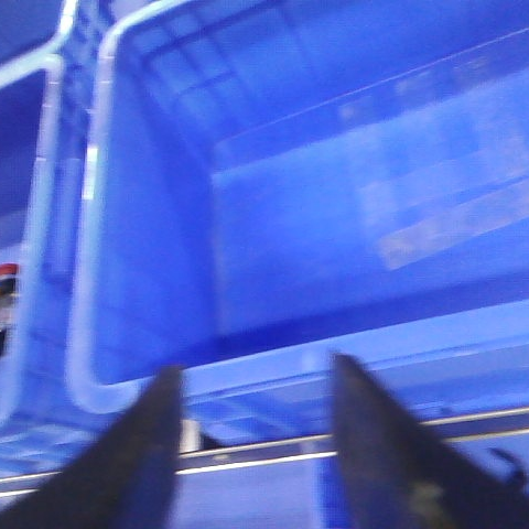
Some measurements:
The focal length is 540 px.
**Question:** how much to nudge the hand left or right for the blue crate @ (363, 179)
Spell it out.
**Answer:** Right: ten centimetres.

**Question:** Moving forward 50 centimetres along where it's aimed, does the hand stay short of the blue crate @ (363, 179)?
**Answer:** Nope.

